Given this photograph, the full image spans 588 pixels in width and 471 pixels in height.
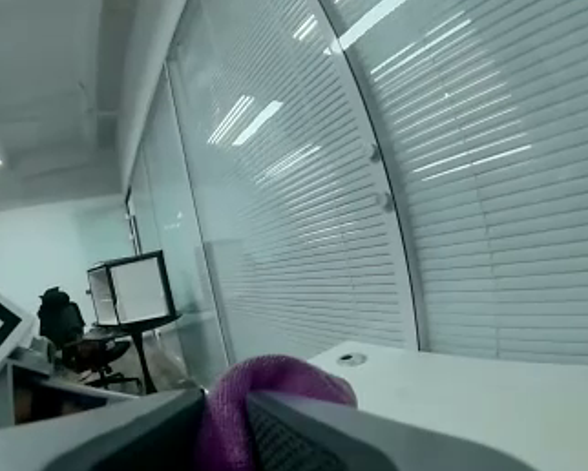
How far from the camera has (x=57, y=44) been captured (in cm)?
179.0

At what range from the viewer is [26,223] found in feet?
9.42

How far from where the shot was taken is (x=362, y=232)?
67.3 centimetres

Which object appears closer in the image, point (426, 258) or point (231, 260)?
point (426, 258)

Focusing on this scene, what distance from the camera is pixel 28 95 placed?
6.971ft

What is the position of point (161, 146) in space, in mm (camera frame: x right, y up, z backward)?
(-946, 675, -1833)

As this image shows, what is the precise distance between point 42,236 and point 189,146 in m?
3.50

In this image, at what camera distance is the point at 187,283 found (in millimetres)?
1805

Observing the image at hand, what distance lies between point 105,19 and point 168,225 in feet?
7.03

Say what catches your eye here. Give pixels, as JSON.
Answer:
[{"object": "cloth", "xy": [263, 380]}]

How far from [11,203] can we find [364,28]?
4826mm

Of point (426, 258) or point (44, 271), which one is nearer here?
point (426, 258)

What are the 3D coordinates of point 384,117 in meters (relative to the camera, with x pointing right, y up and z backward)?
(0.200, 0.251, -0.586)

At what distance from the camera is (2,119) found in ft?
7.10

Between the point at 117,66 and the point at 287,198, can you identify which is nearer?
the point at 287,198

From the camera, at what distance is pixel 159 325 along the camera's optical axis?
159.2 cm

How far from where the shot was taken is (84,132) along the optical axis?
3.25 metres

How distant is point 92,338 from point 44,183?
317.9 centimetres
